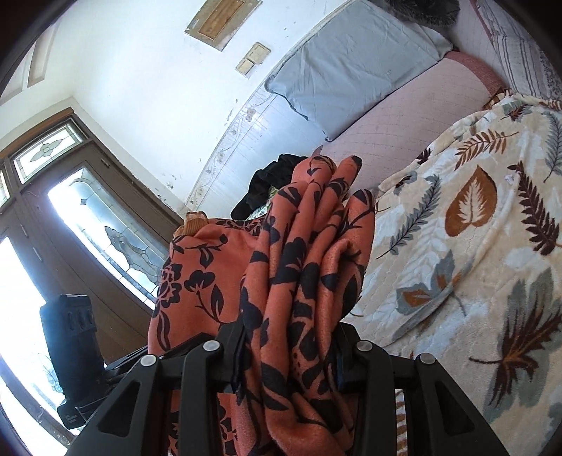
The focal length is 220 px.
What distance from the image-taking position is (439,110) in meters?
0.384

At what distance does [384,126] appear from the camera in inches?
19.94

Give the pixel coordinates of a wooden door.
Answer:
[70, 224]

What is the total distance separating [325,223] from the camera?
107mm

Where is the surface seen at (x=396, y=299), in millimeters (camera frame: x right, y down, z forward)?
(179, 84, 307)

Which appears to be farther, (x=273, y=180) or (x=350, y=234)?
(x=273, y=180)

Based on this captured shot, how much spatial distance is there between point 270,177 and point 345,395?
2.492 feet

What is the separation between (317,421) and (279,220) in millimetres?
91

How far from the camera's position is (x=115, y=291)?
844 millimetres

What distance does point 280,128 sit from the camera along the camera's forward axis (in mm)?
853

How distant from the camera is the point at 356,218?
0.103m

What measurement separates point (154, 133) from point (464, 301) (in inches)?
60.86

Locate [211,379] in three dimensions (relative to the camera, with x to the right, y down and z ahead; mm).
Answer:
(-27, 48, 65)

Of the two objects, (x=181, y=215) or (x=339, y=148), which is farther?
(x=181, y=215)

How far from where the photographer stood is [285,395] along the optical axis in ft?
0.221

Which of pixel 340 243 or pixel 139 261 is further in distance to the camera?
pixel 139 261

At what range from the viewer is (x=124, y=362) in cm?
14.9

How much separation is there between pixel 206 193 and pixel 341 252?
4.206ft
